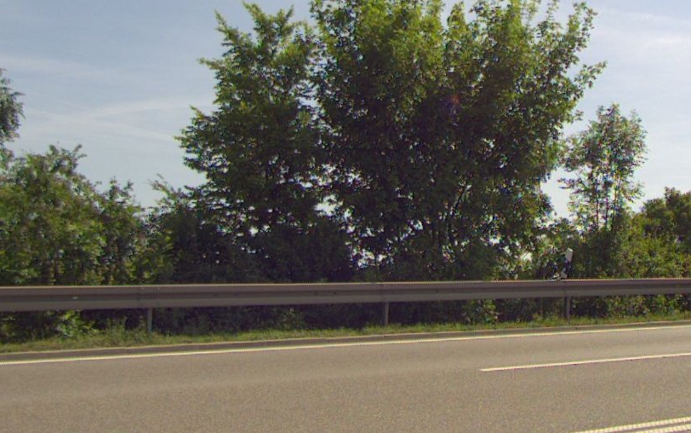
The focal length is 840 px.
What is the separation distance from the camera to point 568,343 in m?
11.9

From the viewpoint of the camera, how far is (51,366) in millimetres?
9625

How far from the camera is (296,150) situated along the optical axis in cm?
1616

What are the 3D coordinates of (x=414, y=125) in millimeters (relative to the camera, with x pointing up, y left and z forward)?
(1812, -1457, 17448)

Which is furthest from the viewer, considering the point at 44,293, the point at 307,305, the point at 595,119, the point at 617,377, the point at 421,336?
the point at 595,119

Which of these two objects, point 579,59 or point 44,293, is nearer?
point 44,293

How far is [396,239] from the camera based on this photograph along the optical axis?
1699 cm

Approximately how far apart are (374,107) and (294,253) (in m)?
3.20

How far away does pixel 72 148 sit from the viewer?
14661 millimetres

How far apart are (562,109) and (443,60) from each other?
2958mm

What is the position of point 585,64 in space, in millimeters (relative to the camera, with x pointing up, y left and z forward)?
(2979, -4903, 17030)

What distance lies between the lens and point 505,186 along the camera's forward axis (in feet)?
59.8

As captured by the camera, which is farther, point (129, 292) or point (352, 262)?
point (352, 262)

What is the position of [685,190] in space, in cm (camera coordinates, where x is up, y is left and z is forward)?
(69, -940, 2290)

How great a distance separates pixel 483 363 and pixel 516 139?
9.20 metres

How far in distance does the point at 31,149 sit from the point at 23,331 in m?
3.32

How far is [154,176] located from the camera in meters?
15.9

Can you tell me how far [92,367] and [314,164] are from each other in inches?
412

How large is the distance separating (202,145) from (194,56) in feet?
6.80

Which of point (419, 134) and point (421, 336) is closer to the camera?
point (421, 336)

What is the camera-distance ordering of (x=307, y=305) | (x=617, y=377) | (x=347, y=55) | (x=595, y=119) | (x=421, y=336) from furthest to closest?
(x=595, y=119) > (x=347, y=55) > (x=307, y=305) > (x=421, y=336) > (x=617, y=377)

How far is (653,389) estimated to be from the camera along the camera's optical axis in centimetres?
819

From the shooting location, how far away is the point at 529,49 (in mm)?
17289
